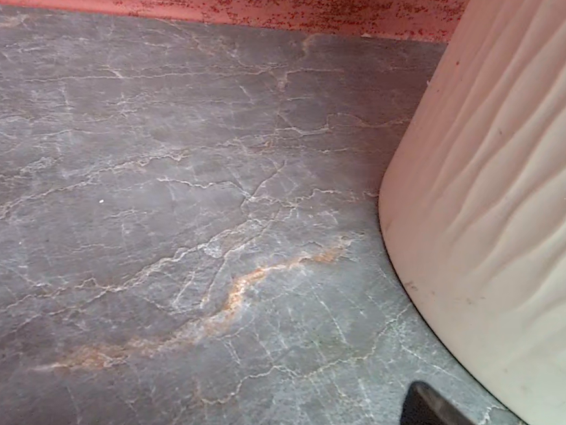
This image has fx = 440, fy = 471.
29 cm: is the spot at <34, 356> farther than that from the camera? (yes/no)
No.
am i right that the spot at <51, 360> is further from camera than the spot at <244, 167>
(yes/no)
No.
What's the camera's distance to the spot at <56, 283>? Reply in plain English.
Maybe 20.0 cm.
the depth at the spot at <456, 73>? Reply in plain English.
I'd estimate 22.8 cm.
How much is the distance from the spot at <456, 73> to the spot at <159, 257>? Reply in plain English.
roughly 17.0 cm
Distance, the spot at <56, 283> to the spot at <522, 102>? Reply in plain English.
Best guess: 21.2 cm.
What's the distance to the spot at <522, 102> from the camera position? Reply in plain English.
I'd say 18.9 cm.
Could you tell me how far apart the spot at <34, 356> and the spot at <51, 360> really are? Reply in plain English.
They're about 0.8 cm apart.
